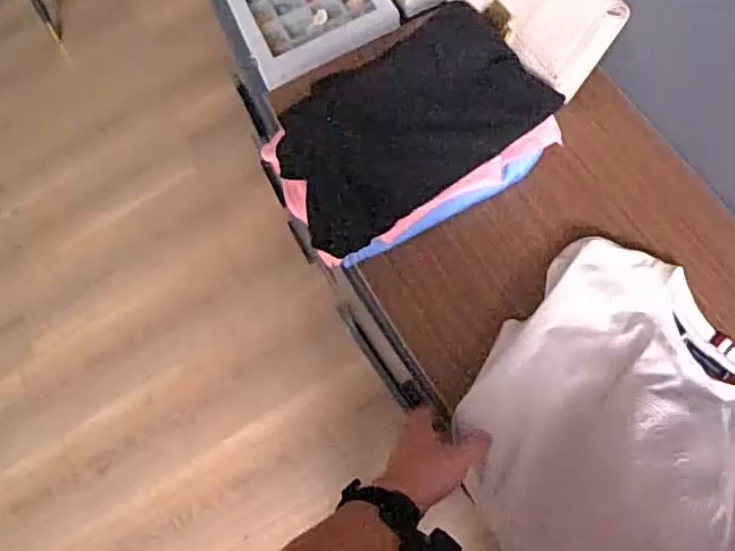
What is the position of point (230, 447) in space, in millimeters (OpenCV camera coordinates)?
(-305, 356, 1407)

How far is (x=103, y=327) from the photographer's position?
1523 millimetres

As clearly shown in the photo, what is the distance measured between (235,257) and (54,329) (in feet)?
1.59

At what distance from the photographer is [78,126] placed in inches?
72.52

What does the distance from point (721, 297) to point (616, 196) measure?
0.553 feet

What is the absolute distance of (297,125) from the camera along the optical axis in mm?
781

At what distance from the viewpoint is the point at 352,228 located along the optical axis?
2.411ft

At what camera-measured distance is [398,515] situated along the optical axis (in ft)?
1.76

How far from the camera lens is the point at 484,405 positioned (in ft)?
2.25

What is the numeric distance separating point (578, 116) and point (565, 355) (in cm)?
30.0

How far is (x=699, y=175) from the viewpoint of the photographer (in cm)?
73.0

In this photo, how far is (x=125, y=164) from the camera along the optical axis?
5.822 ft

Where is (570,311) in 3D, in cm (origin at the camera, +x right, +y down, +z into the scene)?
(20.4, 3.8, 68.9)

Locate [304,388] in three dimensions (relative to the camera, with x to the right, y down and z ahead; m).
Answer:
(-0.143, 0.235, 1.463)

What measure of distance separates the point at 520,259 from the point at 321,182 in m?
0.23

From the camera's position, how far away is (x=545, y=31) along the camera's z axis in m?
0.74

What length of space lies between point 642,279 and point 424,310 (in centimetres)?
23.8
